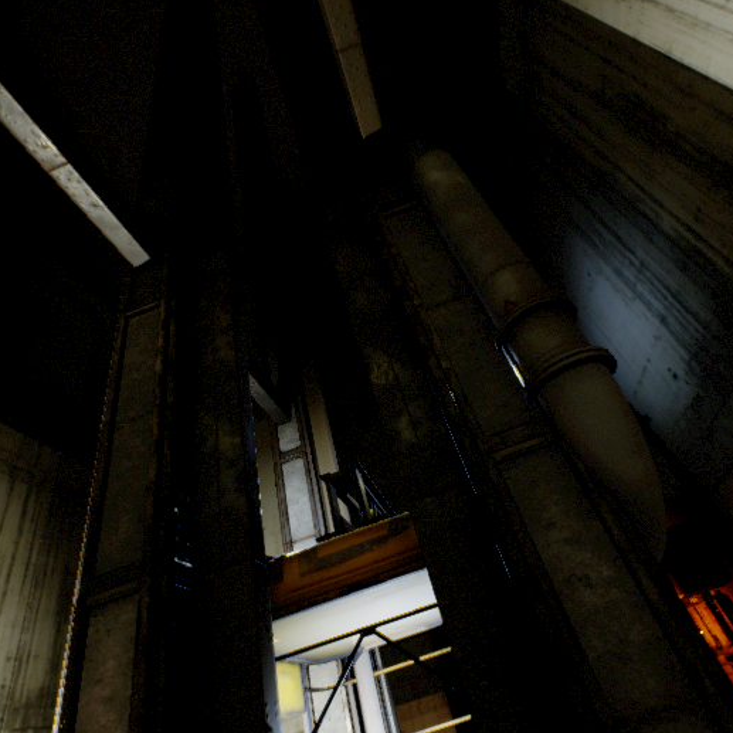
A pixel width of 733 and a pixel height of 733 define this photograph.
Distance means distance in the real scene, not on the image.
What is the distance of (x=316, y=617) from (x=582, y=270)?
577 cm

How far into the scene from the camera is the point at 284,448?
333 inches

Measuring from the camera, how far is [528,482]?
2.91 m

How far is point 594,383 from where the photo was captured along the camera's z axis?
286 centimetres

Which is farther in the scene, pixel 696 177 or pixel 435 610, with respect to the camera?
pixel 435 610

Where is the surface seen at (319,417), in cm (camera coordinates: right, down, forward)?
(-87, 98, 855)

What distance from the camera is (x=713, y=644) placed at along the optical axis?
6248 millimetres

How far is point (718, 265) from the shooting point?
4005mm

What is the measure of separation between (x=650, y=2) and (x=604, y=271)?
298 cm

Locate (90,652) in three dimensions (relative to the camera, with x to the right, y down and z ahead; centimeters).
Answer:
(-185, 193, 308)

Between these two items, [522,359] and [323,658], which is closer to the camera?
[522,359]

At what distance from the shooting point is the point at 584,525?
8.76ft

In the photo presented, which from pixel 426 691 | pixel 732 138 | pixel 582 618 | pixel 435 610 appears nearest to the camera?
pixel 582 618

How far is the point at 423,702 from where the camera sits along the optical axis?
7.76 m

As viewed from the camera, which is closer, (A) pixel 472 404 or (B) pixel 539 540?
(B) pixel 539 540

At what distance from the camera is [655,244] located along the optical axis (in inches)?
187

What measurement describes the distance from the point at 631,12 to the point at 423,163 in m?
2.17

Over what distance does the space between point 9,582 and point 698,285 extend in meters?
12.3

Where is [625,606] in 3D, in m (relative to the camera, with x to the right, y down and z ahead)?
(1.40, 1.30, 2.39)

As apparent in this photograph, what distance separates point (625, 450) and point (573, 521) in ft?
1.78

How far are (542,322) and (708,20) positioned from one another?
255cm

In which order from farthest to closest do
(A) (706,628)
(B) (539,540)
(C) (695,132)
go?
(A) (706,628), (C) (695,132), (B) (539,540)

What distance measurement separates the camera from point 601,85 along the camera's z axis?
472cm
